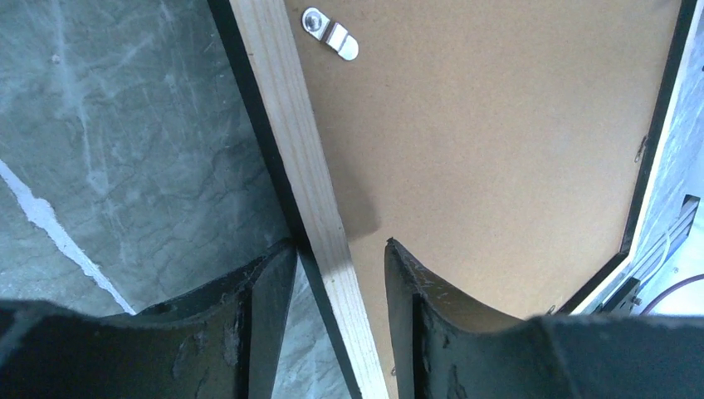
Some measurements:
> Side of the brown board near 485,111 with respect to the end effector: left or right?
Right
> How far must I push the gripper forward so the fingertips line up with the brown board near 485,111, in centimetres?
Approx. 7.0 centimetres
